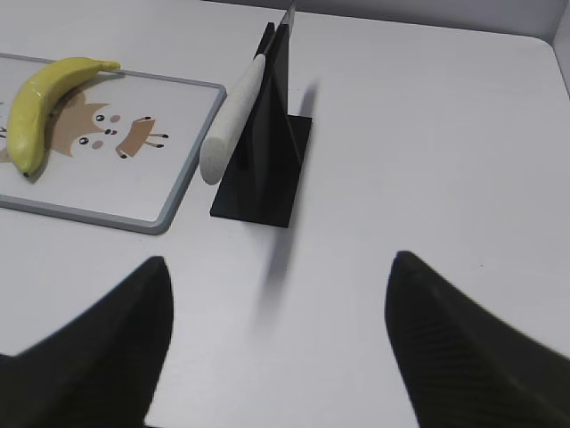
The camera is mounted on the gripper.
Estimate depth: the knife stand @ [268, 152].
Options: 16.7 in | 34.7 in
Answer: 16.7 in
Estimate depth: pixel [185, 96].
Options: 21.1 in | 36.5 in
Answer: 21.1 in
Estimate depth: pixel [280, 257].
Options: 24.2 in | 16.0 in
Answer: 16.0 in
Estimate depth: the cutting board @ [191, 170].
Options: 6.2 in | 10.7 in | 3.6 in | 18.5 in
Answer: 18.5 in
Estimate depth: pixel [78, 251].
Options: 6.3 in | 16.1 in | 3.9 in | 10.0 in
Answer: 16.1 in
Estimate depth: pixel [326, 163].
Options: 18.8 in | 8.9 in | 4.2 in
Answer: 18.8 in
